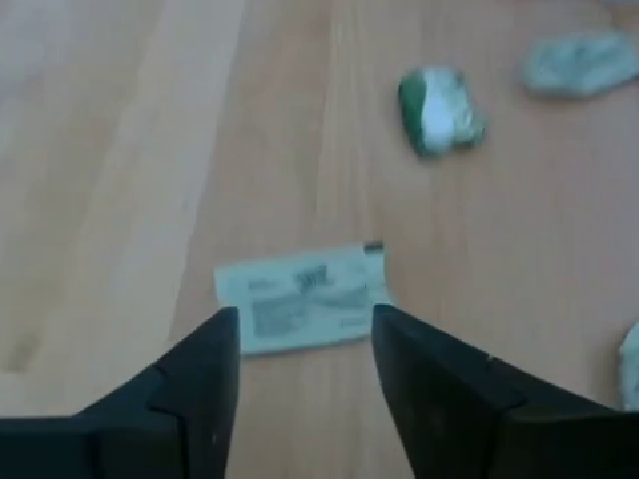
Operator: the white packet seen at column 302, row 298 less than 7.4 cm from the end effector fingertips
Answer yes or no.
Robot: Yes.
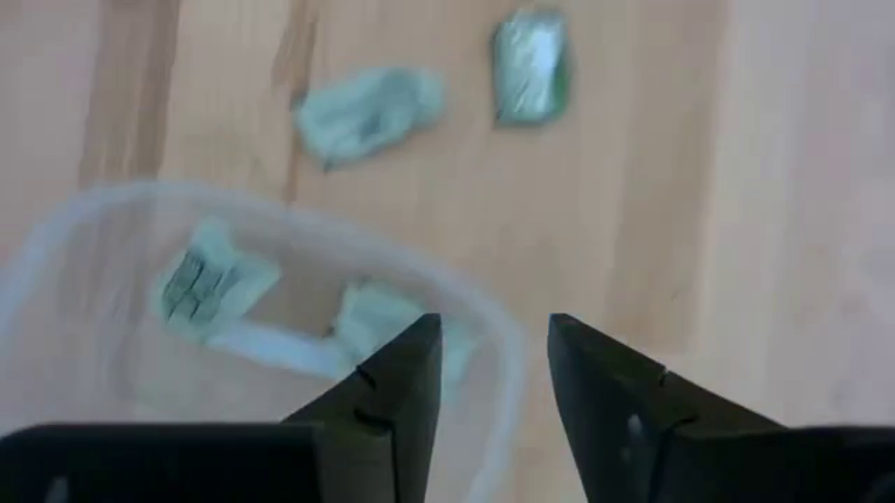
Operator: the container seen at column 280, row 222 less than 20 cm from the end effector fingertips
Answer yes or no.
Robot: Yes.
